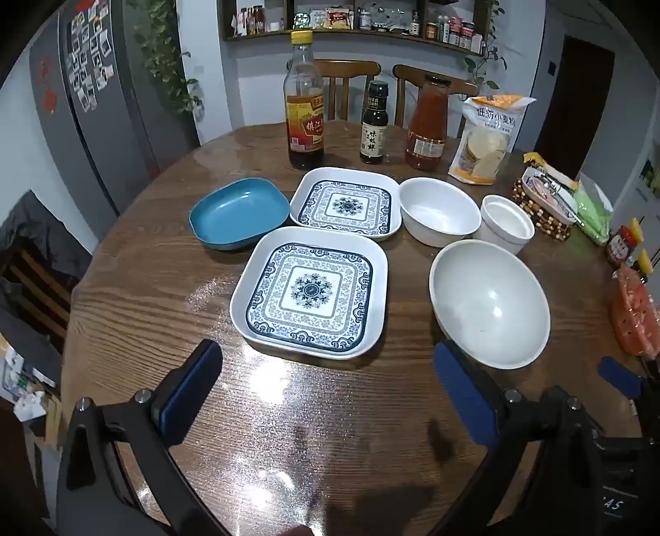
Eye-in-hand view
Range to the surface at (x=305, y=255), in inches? ~11.6 in.
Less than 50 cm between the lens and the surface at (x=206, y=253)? Yes.
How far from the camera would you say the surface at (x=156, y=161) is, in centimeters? ~94.7 cm.
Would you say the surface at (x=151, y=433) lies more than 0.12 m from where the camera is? No.
